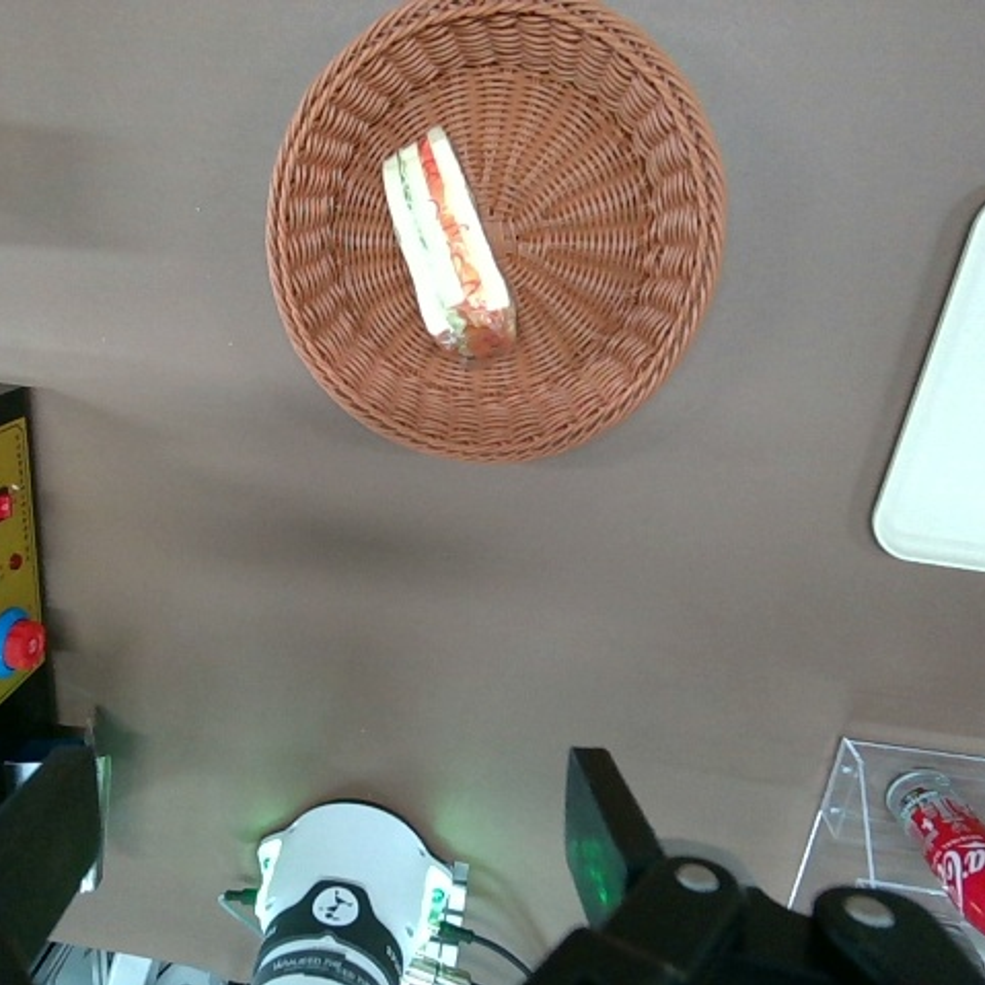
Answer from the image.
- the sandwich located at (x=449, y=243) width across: 5.1 centimetres
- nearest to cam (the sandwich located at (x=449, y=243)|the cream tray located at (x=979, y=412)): The sandwich
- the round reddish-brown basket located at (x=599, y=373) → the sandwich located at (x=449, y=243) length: 15.0 centimetres
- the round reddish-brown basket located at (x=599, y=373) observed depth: 55.6 centimetres
